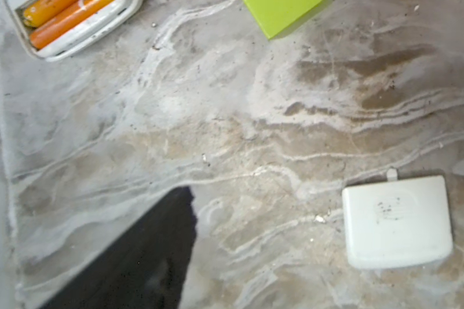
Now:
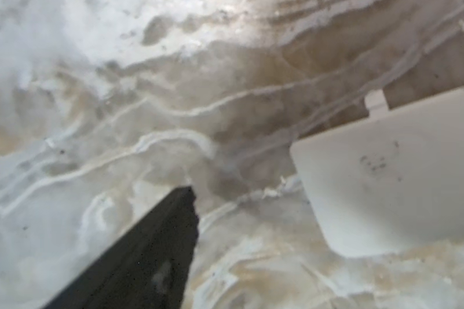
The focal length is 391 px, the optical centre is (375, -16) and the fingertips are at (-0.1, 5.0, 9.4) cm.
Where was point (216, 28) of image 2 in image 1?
[324, 116]
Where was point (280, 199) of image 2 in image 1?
[323, 224]
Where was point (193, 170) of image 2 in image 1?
[280, 194]
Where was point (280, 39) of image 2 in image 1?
[353, 129]
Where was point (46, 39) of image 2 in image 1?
[233, 98]
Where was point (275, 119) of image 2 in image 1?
[336, 173]
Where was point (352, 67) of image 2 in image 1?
[384, 153]
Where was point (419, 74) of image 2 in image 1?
[415, 165]
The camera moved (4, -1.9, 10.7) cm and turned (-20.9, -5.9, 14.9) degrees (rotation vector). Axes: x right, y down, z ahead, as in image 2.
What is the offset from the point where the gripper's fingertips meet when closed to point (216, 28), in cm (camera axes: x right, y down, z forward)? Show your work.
In image 1: (324, 116)
Lens distortion: small
Corrected for the turn = (324, 116) rotated by (20.9, 5.9, -14.9) degrees = (382, -27)
Shift in x = 382 - 216 = 166 px
Pixels from centre = 382 - 375 = 7 px
Depth = (focal length * move right - pixels from centre * move ahead) / shift = (391 * 4 - 7 * 10.7) / 166 = (1564 - 74.9) / 166 = 1489.1 / 166 = 9.0 cm
Right of the camera = (x - centre x) * depth / focal length = (216 - 375) * 9.0 / 391 = -3.7 cm
Down from the camera = (y - centre y) * depth / focal length = (28 - (-16)) * 9.0 / 391 = 1.0 cm
Offset = (right, down, depth) - fingertips = (-3.7, 1.0, 9.0) - (-0.1, 5.0, 9.4) = (-3.6, -4.0, -0.4) cm
Is that point where the fingertips would close? no
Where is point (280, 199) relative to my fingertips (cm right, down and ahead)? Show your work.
In image 1: (323, 224)
Lens distortion: small
Corrected for the turn = (323, 224) rotated by (20.9, 5.9, -14.9) degrees = (406, 58)
Shift in y = 58 - 199 = -141 px
Pixels from centre = 58 - (-16) = 74 px
Depth = (focal length * move down - pixels from centre * move ahead) / shift = (391 * (-1.9) - 74 * 10.7) / (-141) = (-742.9 - 791.8) / (-141) = -1534.7 / (-141) = 10.9 cm
Right of the camera: about -2.7 cm
Down from the camera: about 5.6 cm
Offset = (right, down, depth) - fingertips = (-2.7, 5.6, 10.9) - (-0.1, 5.0, 9.4) = (-2.6, 0.6, 1.5) cm
Is that point where the fingertips would close? maybe
